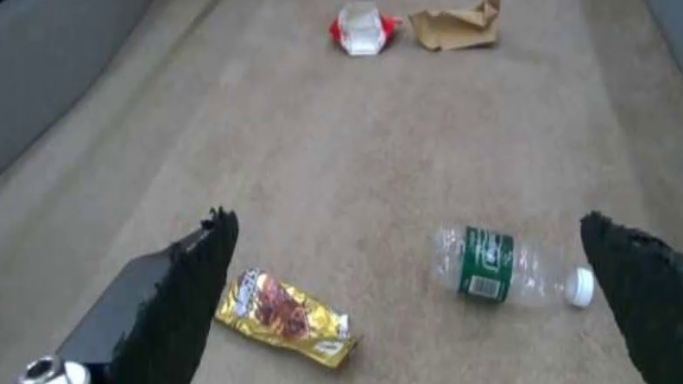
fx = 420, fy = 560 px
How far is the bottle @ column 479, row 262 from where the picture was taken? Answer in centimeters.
45.6 cm
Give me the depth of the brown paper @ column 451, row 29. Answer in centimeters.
84.9 cm
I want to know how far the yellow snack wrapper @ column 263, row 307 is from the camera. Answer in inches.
20.8 in
